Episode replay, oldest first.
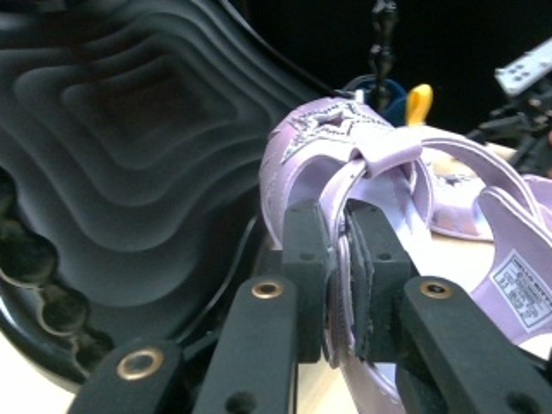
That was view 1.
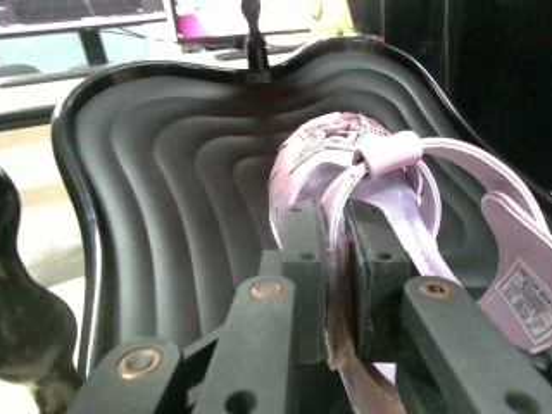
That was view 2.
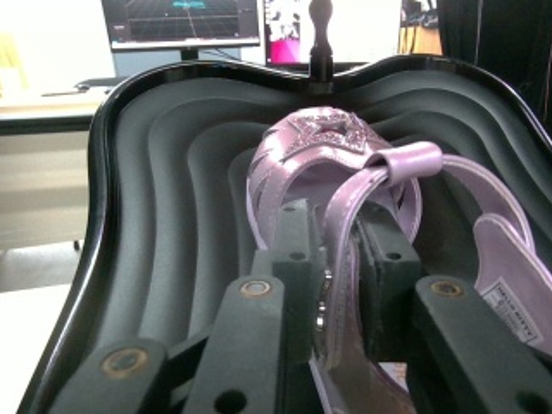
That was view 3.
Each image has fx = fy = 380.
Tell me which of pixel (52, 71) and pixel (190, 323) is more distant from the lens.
Between pixel (190, 323) and pixel (52, 71), the one that lies farther from the camera is pixel (52, 71).
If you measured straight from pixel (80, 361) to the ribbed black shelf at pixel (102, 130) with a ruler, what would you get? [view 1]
The distance of pixel (80, 361) from the ribbed black shelf at pixel (102, 130) is about 6.0 in.
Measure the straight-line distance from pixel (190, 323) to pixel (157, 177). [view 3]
The distance of pixel (190, 323) from pixel (157, 177) is about 3.5 in.
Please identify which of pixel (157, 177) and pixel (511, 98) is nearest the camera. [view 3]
Of pixel (157, 177) and pixel (511, 98), nearest the camera position is pixel (157, 177).
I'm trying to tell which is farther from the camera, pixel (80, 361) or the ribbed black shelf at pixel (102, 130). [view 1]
Of pixel (80, 361) and the ribbed black shelf at pixel (102, 130), the more remote from the camera is the ribbed black shelf at pixel (102, 130).
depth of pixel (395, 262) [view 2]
The range from the camera to pixel (395, 262) is 3.0 in.
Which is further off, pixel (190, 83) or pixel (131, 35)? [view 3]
Depth comparison of pixel (190, 83) and pixel (131, 35): the farther is pixel (131, 35).
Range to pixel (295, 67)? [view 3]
The z-distance from the camera to pixel (295, 67) is 63.8 in.
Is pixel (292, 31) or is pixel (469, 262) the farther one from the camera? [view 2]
Ranking pixel (292, 31) and pixel (469, 262) by depth, the farther comes out as pixel (292, 31).
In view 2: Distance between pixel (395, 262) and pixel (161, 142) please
From pixel (395, 262) to pixel (161, 142) it is 8.0 in.
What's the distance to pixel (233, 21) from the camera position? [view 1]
The photo places pixel (233, 21) at a depth of 13.6 in.
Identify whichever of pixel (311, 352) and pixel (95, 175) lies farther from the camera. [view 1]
Between pixel (95, 175) and pixel (311, 352), the one that lies farther from the camera is pixel (95, 175).
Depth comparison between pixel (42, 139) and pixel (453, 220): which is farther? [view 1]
Comparing pixel (42, 139) with pixel (453, 220), the object at greater depth is pixel (453, 220).
